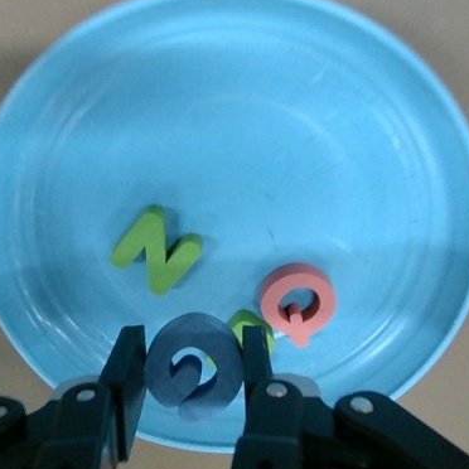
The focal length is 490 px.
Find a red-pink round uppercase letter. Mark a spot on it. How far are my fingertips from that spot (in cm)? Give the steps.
Where the fingertips would meet: at (192, 353), depth ≈ 16.4 cm
Red-pink round uppercase letter: at (299, 322), depth ≈ 21.3 cm
Forward = object depth - fingertip depth = 21.3 - 16.4 = 4.9 cm
Right of the fingertips ≈ 4.4 cm
Down from the fingertips ≈ 0.4 cm
Distance = √(forward² + right² + down²) = √(4.9² + 4.4² + 0.4²) = 6.6 cm
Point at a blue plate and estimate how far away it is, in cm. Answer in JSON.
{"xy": [290, 135], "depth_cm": 19.4}
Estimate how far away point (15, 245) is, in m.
0.198
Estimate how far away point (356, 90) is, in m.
0.183
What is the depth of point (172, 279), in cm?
20.7
